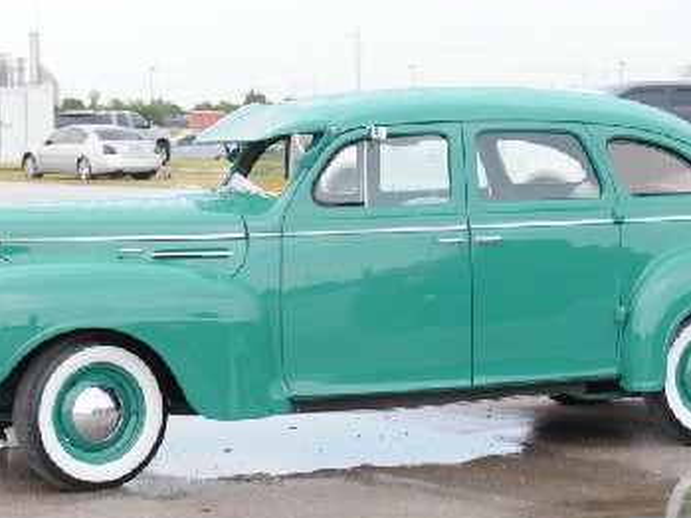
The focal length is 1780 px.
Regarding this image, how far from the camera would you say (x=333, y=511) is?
7904mm

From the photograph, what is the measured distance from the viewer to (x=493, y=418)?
10.2 m

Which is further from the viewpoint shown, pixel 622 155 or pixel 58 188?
pixel 58 188

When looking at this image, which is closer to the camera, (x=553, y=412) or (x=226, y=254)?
(x=226, y=254)

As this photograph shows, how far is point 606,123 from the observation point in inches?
361

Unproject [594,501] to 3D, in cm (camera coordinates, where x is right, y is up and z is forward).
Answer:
(112, -109, 797)

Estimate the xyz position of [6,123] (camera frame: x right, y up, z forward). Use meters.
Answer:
(-10.69, 4.28, 56.78)

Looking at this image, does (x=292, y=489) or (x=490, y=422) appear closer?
(x=292, y=489)

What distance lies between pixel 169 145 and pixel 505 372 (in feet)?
153

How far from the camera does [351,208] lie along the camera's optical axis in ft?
28.4

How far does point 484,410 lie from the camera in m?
10.5

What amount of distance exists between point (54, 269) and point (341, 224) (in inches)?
54.3

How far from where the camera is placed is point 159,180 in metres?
44.2

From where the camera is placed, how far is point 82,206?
875cm

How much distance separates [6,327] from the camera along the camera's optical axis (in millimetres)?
8094

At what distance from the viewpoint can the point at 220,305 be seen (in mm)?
8364

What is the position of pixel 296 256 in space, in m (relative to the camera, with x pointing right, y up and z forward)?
(-0.24, 0.01, 8.53)

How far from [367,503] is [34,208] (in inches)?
86.4

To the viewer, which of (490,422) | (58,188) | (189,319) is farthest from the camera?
(58,188)

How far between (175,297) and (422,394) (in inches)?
53.1

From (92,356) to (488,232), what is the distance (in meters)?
2.01

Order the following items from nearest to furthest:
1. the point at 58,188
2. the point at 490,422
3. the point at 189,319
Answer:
the point at 189,319
the point at 490,422
the point at 58,188

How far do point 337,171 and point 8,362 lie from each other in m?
1.83
